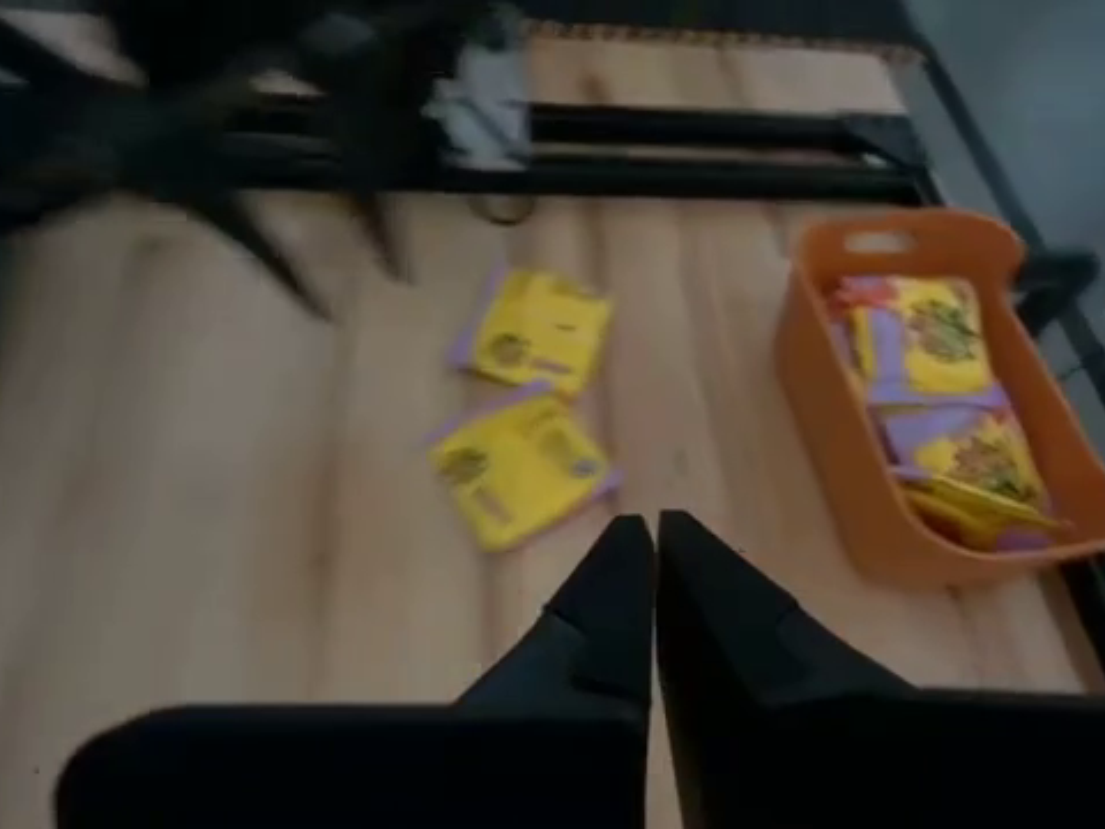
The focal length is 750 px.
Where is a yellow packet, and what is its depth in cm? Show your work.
Position in the image: (521, 464)
Edge pixels: (454, 501), (581, 431)
Apparent size = √((581 − 454)² + (501 − 431)²) = 145 px
Actual size ≈ 7.7 cm
Depth = focal length × actual size / apparent size = 750 × 7.7 / 145 = 39.8 cm
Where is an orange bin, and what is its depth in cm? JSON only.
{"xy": [910, 242], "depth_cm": 44.0}
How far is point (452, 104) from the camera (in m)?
0.513
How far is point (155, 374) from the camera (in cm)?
40.7
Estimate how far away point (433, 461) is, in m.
0.395
